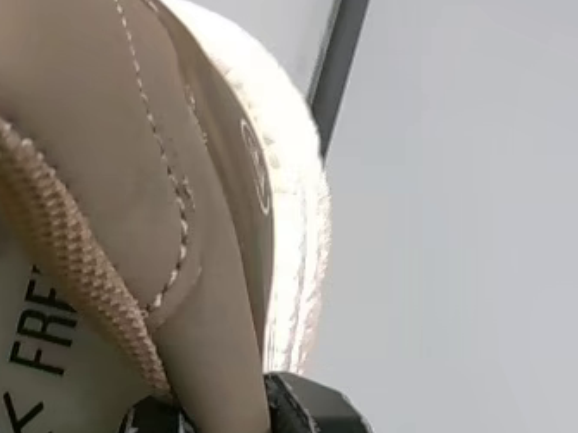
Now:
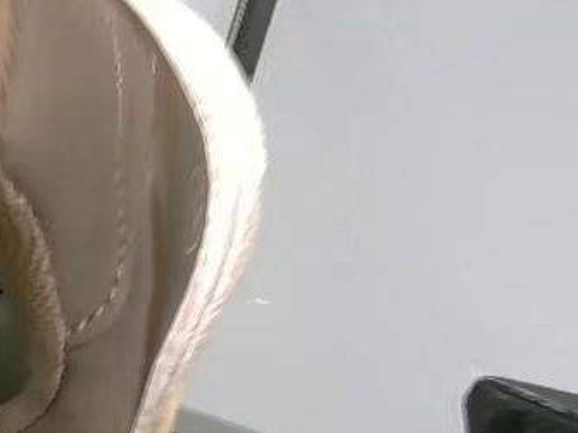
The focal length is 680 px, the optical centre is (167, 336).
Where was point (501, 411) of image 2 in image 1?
on the gripper
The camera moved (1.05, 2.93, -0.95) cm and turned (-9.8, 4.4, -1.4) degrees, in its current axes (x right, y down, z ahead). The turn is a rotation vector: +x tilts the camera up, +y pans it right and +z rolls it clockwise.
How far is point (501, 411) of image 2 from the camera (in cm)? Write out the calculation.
Match in image 1: it moves with the camera, so can't triangulate
Depth ≈ 9.3 cm
